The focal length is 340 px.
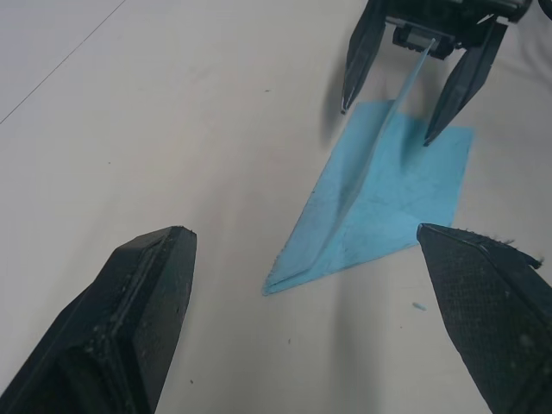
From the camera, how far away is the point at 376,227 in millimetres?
181

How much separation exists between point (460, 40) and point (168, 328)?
201 millimetres

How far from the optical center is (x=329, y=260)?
0.565ft

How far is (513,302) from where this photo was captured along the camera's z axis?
2.47 inches

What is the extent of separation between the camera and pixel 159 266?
0.072 meters

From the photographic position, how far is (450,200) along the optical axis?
192mm

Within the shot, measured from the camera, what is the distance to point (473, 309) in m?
0.074

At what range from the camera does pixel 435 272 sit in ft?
0.302

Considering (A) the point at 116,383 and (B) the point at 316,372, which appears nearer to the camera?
(A) the point at 116,383

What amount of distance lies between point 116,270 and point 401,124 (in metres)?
0.198

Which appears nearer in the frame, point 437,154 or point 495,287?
point 495,287

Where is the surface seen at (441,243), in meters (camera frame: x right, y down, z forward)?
(0.044, 0.010, 0.089)

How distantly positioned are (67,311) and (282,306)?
0.114 m

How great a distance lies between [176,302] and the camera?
0.082 m

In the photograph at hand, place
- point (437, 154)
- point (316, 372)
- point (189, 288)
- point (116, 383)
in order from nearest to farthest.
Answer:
point (116, 383) → point (189, 288) → point (316, 372) → point (437, 154)

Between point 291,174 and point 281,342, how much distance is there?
9.5 centimetres

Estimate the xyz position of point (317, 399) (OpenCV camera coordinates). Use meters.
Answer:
(0.018, 0.082, 0.143)
